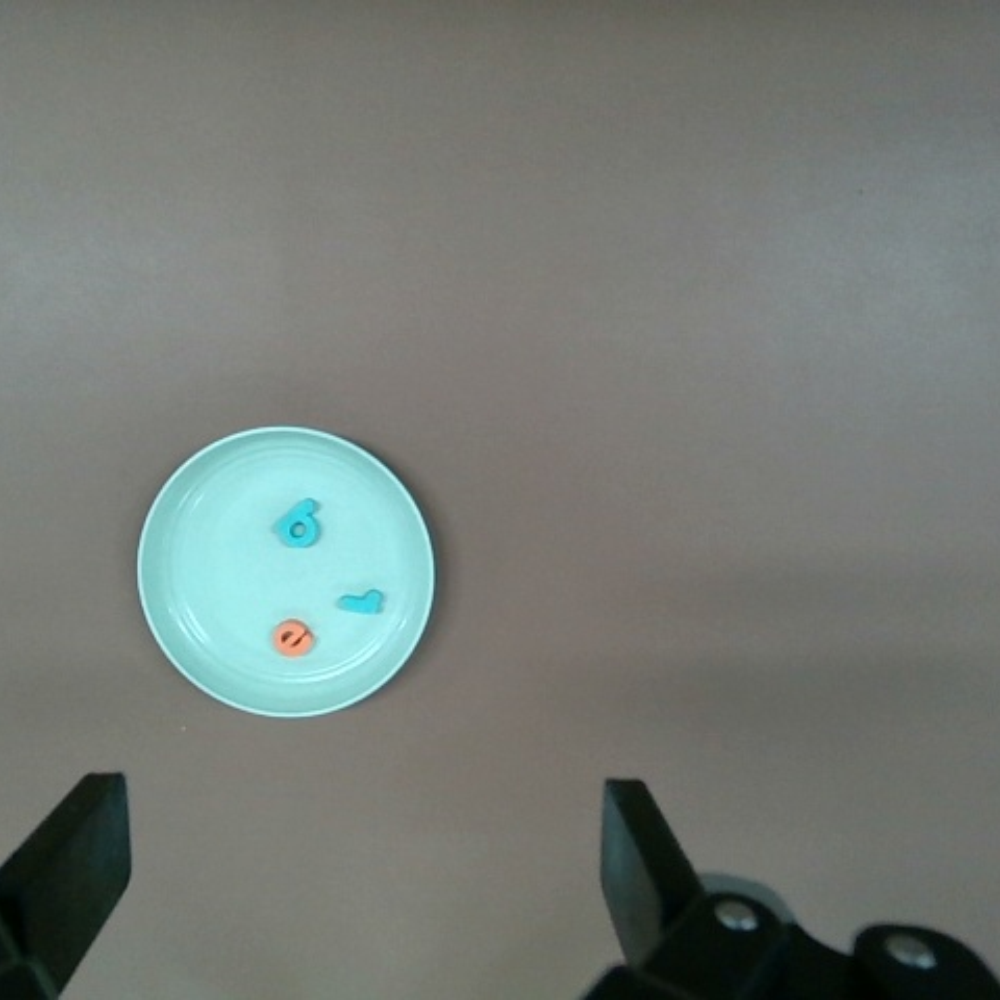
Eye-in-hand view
Please report the distance between the lens and the blue plate seen at [284, 530].
Options: 548 millimetres | 858 millimetres
Answer: 548 millimetres
100 millimetres of clearance, enough for the blue plate seen at [284, 530]?
Options: No | Yes
Answer: No
